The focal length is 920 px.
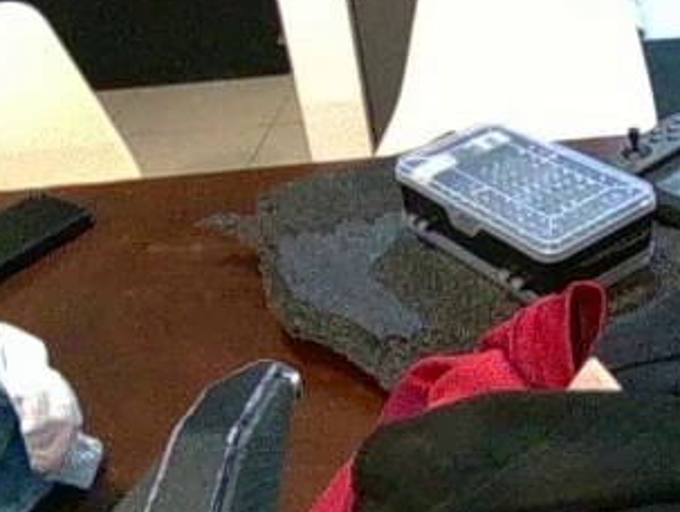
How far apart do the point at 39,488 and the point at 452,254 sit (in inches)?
10.14

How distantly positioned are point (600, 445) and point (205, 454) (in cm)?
14.1

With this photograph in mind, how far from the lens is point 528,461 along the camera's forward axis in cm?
21.0

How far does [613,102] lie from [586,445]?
3.932ft

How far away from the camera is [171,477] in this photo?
0.275ft

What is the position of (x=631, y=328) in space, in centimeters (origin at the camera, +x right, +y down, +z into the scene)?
(8.1, 2.0, 24.7)

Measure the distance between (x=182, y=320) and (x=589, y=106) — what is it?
919 mm

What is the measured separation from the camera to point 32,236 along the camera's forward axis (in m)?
0.709

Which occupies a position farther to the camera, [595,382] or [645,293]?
[645,293]

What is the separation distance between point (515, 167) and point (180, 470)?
0.485 metres

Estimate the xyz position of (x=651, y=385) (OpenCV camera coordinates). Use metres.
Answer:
(0.080, 0.033, 0.228)

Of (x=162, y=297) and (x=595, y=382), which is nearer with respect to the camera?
(x=595, y=382)

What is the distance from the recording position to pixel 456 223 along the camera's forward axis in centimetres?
53.9

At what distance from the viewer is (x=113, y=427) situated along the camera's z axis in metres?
0.505

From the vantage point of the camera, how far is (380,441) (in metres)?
0.257

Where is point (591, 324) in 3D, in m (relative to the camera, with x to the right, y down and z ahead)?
(0.081, 0.022, 0.289)

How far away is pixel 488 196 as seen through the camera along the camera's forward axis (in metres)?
0.527

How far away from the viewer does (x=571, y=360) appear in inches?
10.87

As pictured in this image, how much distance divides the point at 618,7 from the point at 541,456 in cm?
121.6

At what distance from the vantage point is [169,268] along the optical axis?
645 mm
